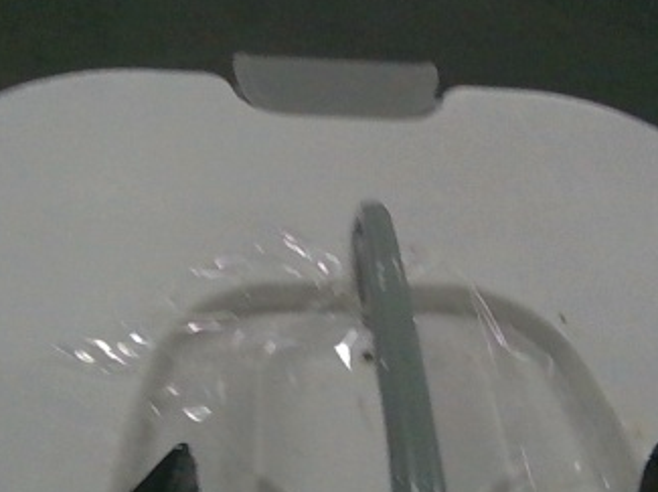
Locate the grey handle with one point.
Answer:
(405, 482)

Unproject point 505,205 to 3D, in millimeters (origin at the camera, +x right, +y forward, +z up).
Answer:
(48, 221, 11)

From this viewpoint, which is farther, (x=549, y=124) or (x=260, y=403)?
(x=549, y=124)

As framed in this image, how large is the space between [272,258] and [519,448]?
0.07 m

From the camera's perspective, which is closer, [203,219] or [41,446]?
[41,446]

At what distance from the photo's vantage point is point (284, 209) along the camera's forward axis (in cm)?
20.9

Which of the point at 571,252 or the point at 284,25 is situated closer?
the point at 571,252

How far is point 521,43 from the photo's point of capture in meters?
0.73

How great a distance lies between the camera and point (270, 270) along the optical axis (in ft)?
0.62

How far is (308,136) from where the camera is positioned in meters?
0.24

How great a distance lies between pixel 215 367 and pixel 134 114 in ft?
0.31

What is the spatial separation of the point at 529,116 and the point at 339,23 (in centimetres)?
50.9

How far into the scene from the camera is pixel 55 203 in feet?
0.67

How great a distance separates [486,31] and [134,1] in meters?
0.31

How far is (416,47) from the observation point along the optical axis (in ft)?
2.33

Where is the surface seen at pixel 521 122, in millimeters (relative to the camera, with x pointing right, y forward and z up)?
(60, 256, 38)

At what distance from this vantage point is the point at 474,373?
180 mm

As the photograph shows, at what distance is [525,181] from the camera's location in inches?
9.09
